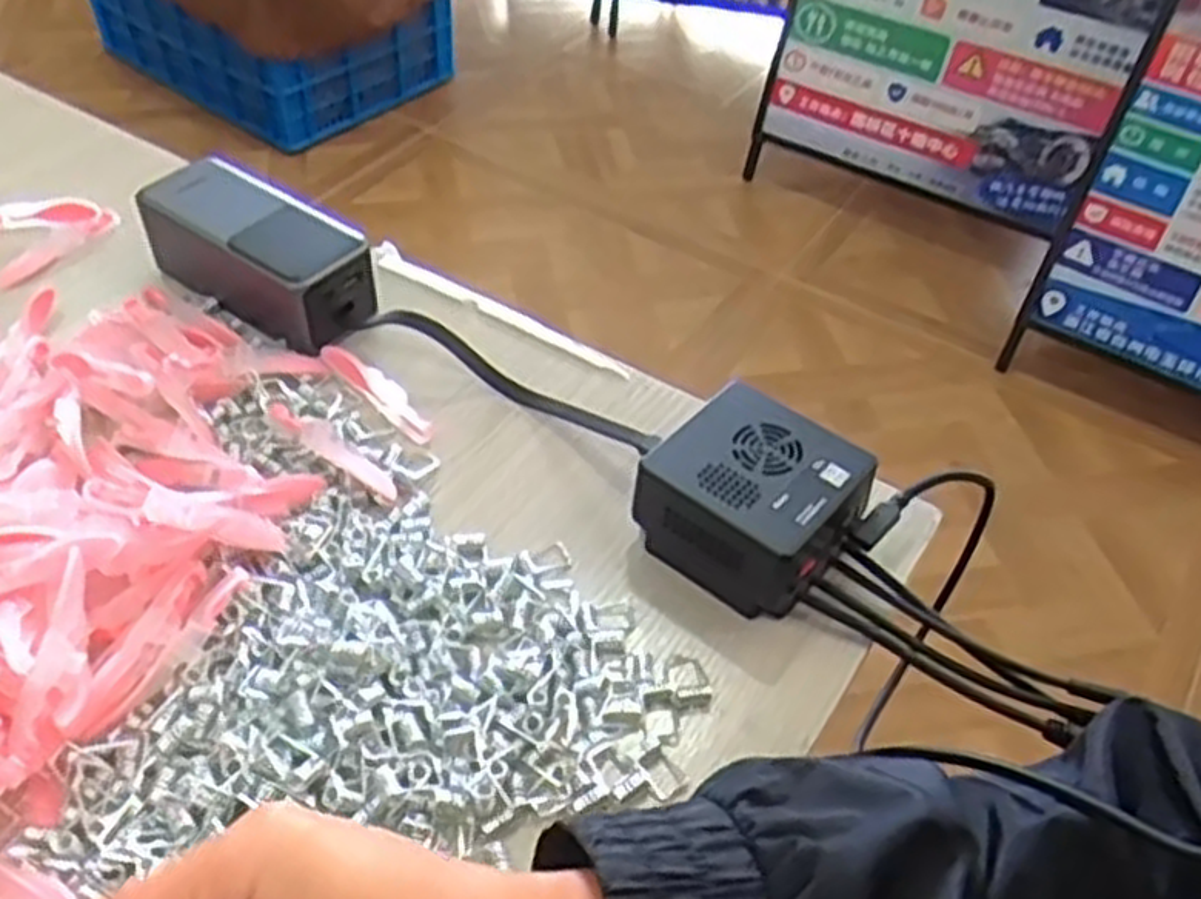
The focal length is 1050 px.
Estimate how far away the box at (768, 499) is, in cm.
45.4
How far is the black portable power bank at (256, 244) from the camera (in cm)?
56.5
